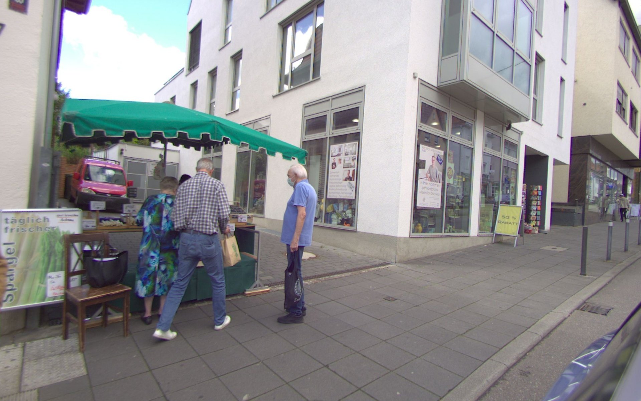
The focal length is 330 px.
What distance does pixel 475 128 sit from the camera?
29.3 feet

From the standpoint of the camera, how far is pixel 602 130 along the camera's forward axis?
53.4 feet

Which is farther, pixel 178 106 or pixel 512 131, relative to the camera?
pixel 512 131

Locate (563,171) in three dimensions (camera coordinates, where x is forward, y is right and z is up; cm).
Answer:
(1740, 1297, 126)

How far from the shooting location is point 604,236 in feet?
39.4

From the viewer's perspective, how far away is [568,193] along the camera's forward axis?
17.2 meters

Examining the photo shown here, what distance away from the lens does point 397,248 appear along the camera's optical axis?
6.92 meters

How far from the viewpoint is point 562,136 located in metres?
13.8

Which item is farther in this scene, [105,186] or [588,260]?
[105,186]

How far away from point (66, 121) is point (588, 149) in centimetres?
2100

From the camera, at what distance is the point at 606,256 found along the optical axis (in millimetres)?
8083

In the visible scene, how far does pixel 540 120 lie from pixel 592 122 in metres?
7.32

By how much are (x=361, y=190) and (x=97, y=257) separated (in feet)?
17.5

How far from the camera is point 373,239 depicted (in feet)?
24.4

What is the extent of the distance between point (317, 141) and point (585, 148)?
1505 centimetres

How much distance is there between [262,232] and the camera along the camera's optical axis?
4.63 m

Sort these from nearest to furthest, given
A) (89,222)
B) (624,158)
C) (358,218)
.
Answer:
1. (89,222)
2. (358,218)
3. (624,158)

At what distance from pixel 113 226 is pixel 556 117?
51.0 feet

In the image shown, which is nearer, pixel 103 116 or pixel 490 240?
pixel 103 116

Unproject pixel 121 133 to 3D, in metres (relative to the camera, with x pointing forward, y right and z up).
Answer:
(3.02, -1.78, 0.55)

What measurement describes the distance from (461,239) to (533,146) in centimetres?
605

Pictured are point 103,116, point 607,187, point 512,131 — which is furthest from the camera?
point 607,187

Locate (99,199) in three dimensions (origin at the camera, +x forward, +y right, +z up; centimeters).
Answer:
(381, -249, -3)
